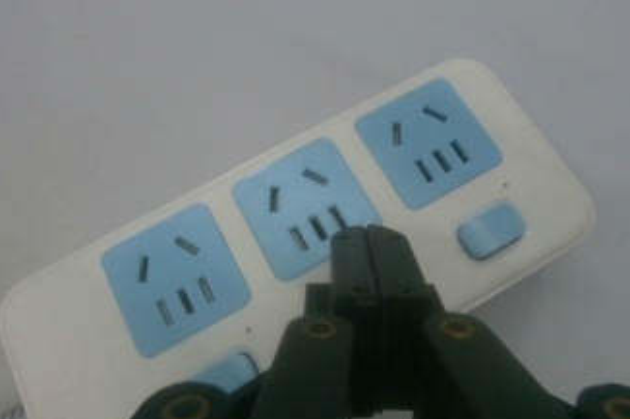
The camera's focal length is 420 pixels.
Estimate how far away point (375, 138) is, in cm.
12.7
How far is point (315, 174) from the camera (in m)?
0.12
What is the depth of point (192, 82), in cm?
17.0
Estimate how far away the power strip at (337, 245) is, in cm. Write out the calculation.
True size ≈ 16.3 cm
Opposite edges: (25, 405), (543, 140)
Size in the image = √((543 − 25)² + (405 − 140)²) = 582 px
Depth = focal length × true size ÷ size in the image = 420 × 16.3 ÷ 582 = 11.8 cm
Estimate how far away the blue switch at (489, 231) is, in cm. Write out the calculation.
True size ≈ 1.8 cm
Opposite edges: (465, 247), (517, 214)
Size in the image = √((517 − 465)² + (247 − 214)²) = 62 px
Depth = focal length × true size ÷ size in the image = 420 × 1.8 ÷ 62 = 12.2 cm
